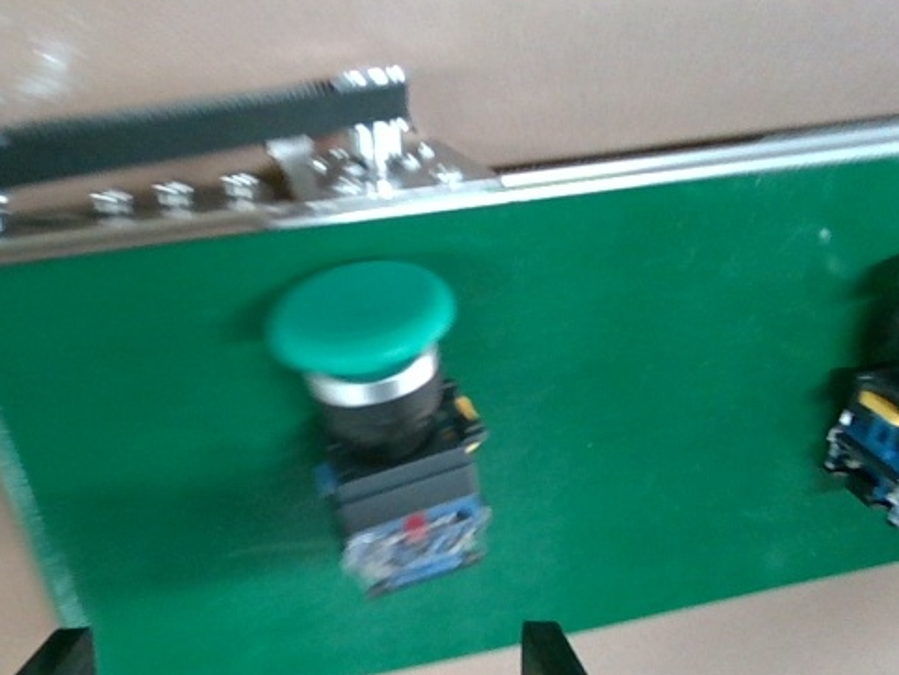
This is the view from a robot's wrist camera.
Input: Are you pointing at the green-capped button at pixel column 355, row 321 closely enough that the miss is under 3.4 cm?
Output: No.
